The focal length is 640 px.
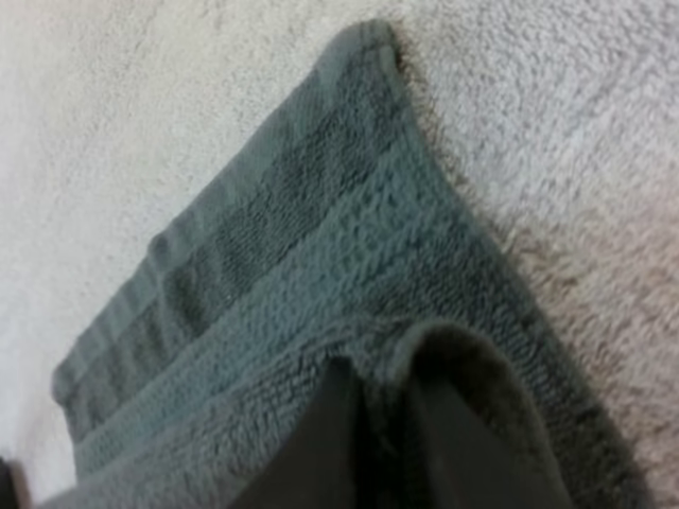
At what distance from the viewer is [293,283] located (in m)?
0.16

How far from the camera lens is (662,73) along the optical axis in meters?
0.13

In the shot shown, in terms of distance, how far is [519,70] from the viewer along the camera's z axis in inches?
5.86

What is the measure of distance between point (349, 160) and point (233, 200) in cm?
4.4

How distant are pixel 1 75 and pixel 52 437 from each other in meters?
0.21

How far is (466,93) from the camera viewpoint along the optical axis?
159 mm

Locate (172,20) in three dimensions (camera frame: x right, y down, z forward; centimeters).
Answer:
(-6.9, -9.6, 25.5)

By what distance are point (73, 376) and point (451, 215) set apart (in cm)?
18.8

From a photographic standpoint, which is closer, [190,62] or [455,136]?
[455,136]

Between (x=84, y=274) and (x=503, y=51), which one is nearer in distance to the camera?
(x=503, y=51)

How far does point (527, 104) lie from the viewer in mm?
147

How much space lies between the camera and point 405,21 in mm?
171

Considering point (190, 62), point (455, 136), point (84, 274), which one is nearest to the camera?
point (455, 136)

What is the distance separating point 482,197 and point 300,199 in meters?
0.04

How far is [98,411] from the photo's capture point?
0.23 m

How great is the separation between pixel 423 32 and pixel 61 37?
23.8 centimetres

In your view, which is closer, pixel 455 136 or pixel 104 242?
pixel 455 136

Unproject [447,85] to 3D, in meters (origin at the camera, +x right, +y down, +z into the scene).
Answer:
(0.025, -0.045, 0.162)

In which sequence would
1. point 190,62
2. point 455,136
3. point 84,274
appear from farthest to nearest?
point 84,274, point 190,62, point 455,136

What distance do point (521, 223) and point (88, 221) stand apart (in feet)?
0.74

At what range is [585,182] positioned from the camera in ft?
0.45

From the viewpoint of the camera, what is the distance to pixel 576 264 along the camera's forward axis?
5.51 inches

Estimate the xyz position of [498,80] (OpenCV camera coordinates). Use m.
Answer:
(0.035, -0.043, 0.153)
